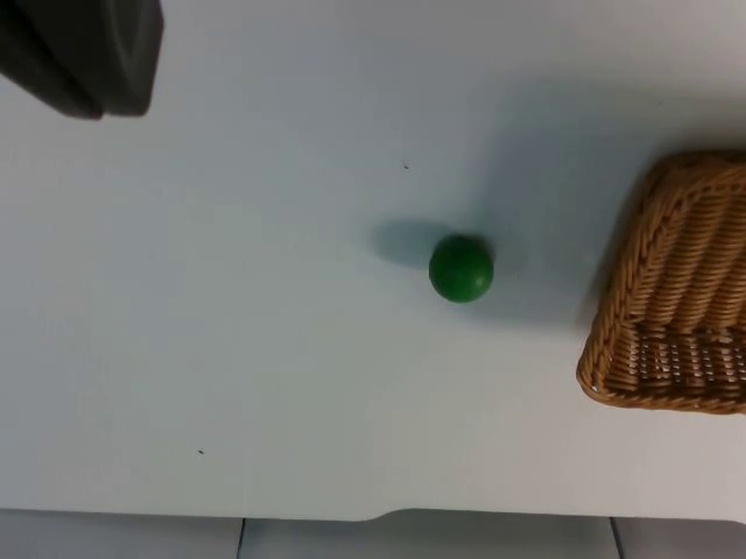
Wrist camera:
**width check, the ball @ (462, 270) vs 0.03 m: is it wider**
Yes.

